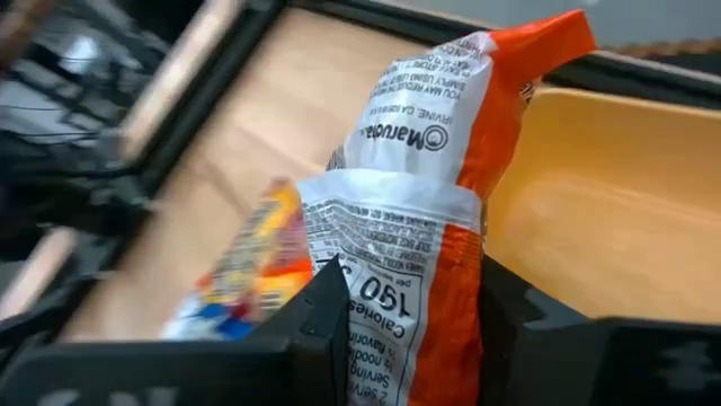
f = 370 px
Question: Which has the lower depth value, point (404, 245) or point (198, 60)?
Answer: Point (404, 245)

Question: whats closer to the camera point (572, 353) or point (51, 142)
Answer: Point (572, 353)

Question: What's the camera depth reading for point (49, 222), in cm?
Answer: Approx. 41.7 centimetres

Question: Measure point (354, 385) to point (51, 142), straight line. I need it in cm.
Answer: Approx. 53.3 centimetres

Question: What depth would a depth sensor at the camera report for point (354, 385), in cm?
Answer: Approx. 7.6 centimetres

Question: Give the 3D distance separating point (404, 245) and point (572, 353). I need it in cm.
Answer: Approx. 3.7 centimetres

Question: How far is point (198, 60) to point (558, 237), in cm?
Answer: Approx. 50.9 centimetres

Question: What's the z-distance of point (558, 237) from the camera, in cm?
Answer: Approx. 23.7 centimetres

